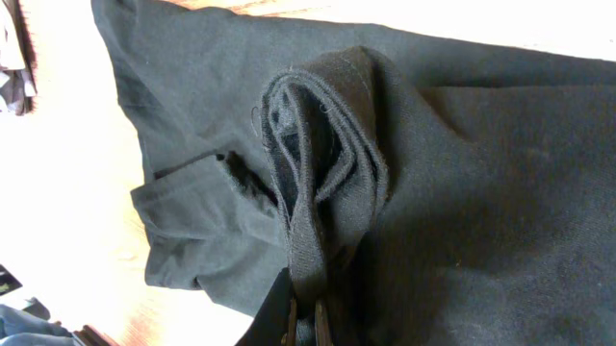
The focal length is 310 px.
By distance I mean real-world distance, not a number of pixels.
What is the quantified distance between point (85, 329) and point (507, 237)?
61.9cm

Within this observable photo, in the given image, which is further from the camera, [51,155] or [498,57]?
[51,155]

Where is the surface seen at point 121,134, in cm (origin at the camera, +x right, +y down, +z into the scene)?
(-18.2, -3.7, 30.7)

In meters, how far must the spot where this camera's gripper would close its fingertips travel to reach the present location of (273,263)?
0.142

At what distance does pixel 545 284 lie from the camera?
0.402 feet

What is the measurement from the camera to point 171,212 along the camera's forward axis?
25.9cm

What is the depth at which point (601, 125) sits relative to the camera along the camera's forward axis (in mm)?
114

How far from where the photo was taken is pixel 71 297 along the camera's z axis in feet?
1.652

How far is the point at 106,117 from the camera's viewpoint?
1.031 feet

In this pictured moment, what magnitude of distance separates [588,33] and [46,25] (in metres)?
0.452

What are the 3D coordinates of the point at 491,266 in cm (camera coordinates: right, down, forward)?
(7.7, 4.0, 12.9)

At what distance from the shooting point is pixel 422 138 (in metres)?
0.125

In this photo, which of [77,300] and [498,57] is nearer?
[498,57]

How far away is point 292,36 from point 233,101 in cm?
5.5

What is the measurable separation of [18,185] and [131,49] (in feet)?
1.512

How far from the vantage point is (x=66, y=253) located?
0.464 metres

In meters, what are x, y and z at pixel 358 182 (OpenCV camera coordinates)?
(0.015, 0.003, 0.090)

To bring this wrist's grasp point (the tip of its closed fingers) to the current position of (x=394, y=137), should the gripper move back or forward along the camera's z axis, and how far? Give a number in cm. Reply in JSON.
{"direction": "forward", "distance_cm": 3.1}

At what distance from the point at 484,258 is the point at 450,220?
0.021 m

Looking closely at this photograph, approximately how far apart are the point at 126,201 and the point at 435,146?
0.324 meters

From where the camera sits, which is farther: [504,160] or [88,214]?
[88,214]

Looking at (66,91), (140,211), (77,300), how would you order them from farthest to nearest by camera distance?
(77,300) → (66,91) → (140,211)

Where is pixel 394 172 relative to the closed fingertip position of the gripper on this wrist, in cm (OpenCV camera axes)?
(3.6, -3.5, 3.3)

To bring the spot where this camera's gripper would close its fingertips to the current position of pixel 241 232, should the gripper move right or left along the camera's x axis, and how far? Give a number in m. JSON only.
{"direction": "left", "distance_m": 0.050}

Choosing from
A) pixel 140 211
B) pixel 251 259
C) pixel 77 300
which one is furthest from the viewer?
pixel 77 300

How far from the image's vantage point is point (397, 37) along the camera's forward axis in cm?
15.2

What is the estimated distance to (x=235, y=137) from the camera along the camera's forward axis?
0.207m
